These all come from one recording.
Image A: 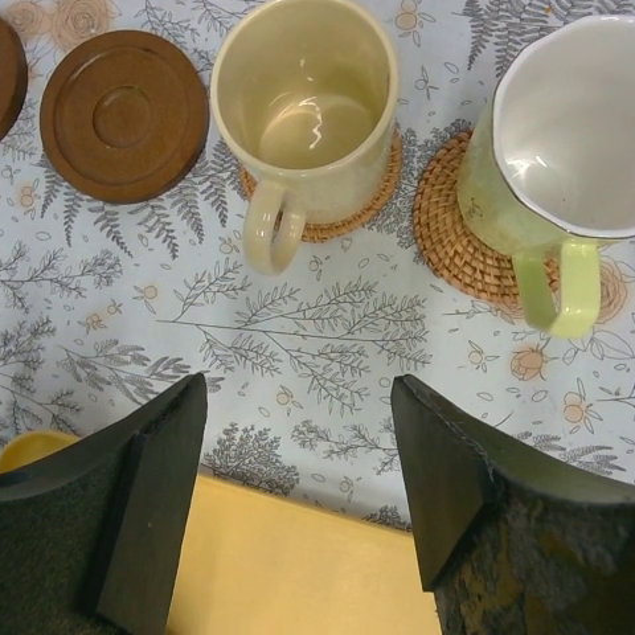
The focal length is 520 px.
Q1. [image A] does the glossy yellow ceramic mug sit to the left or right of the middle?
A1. Right.

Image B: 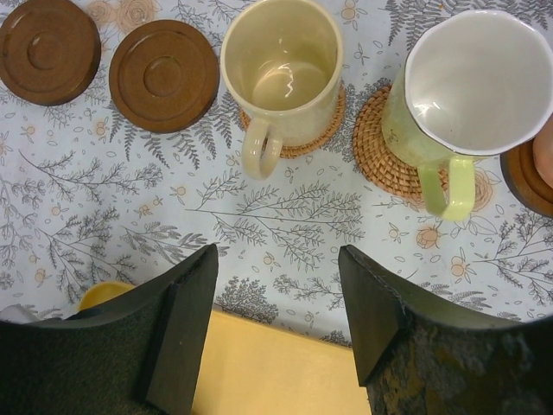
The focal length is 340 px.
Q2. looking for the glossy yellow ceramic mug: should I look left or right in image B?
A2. Right.

